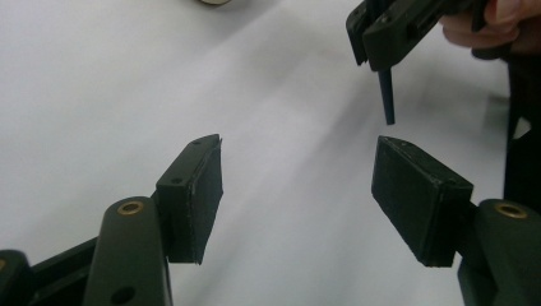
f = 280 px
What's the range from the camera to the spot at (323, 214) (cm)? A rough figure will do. About 18 centimeters from the camera.
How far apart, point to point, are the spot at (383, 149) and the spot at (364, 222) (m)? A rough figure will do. About 0.11 meters, straight-line.
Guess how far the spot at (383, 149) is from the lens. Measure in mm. I'd estimate 95 millimeters.
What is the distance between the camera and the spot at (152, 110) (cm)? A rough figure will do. 19 centimeters or so.
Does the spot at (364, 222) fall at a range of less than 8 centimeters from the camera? No.
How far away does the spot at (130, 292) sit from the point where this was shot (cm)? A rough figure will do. Around 5 centimeters.
